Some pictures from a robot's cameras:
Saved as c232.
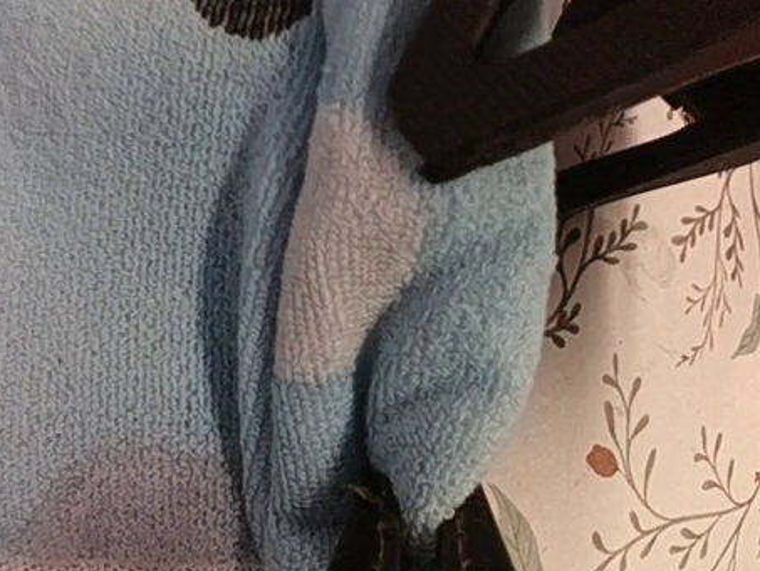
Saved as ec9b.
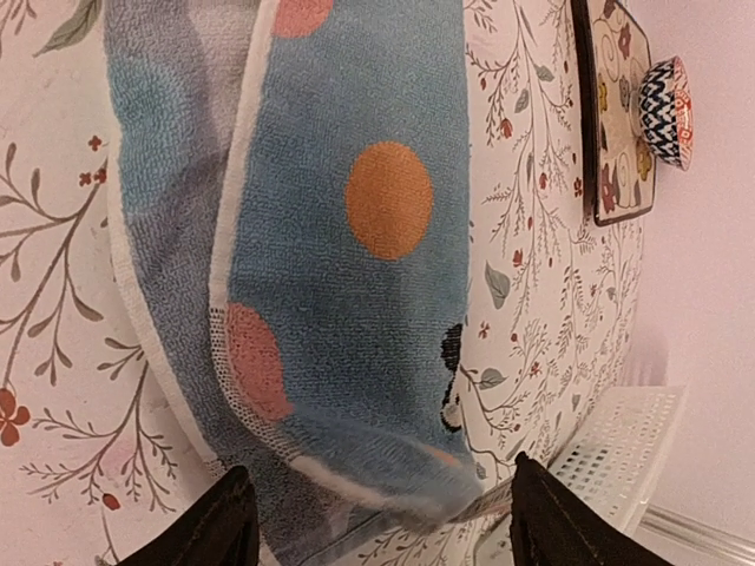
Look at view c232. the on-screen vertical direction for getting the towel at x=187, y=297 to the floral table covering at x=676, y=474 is down
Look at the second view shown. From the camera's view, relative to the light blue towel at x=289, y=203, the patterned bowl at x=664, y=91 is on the right.
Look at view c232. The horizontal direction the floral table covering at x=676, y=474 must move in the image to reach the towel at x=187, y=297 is left.
